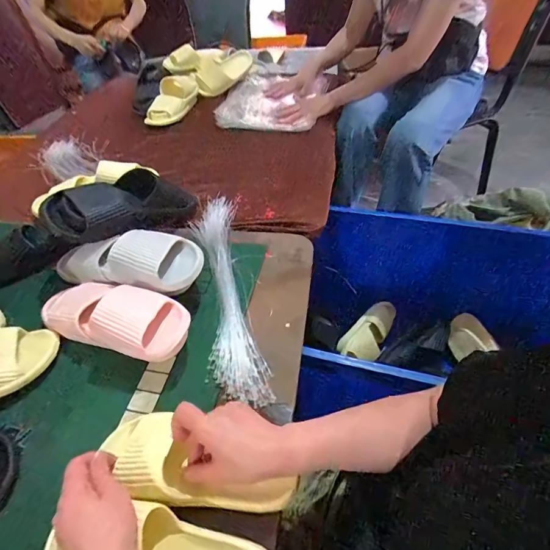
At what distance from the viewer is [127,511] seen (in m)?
0.351

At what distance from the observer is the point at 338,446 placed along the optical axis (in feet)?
1.271

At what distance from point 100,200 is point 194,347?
0.328m

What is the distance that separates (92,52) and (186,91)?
0.683 metres

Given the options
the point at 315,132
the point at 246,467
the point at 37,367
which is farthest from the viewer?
the point at 315,132

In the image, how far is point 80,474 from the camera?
0.362 metres

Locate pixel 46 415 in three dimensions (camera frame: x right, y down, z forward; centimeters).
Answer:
(-32.5, 19.9, 50.8)

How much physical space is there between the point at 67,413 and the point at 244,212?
1.643ft

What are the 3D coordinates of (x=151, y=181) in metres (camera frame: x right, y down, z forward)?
(-0.242, -0.183, 0.702)

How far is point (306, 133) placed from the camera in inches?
41.67

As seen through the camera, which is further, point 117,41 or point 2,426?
point 117,41

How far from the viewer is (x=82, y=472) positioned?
0.363m

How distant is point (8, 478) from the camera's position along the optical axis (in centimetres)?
45.4

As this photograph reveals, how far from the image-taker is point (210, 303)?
610 mm

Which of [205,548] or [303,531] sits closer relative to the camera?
[205,548]

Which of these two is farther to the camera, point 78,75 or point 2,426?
point 78,75

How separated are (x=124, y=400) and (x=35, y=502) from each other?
148 mm

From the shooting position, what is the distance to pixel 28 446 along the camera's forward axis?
0.482 meters

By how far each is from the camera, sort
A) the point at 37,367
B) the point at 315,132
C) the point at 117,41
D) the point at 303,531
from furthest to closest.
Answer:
the point at 117,41 → the point at 315,132 → the point at 37,367 → the point at 303,531

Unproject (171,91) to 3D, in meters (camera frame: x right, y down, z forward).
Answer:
(-0.343, -0.607, 1.188)

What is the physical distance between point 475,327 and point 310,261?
643 mm

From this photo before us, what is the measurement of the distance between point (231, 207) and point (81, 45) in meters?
1.318

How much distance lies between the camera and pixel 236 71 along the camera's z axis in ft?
3.902
